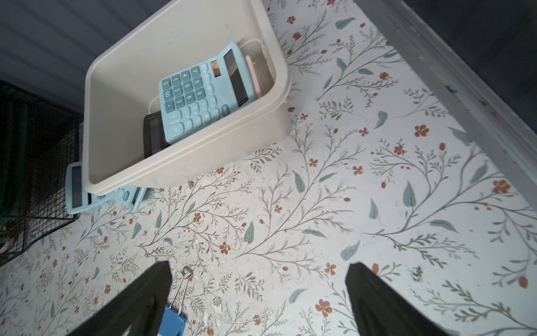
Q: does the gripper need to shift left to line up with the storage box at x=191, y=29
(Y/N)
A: Y
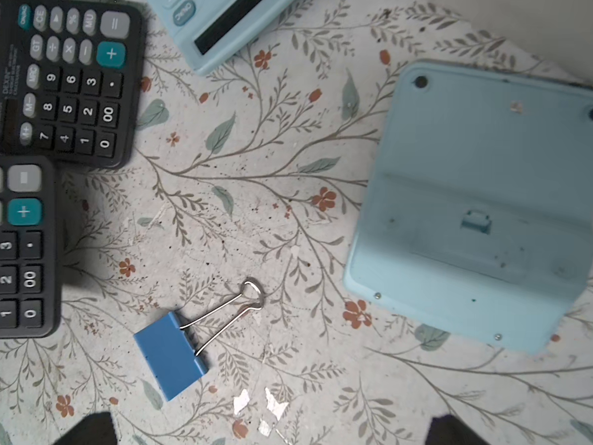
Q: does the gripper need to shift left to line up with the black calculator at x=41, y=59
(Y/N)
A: Y
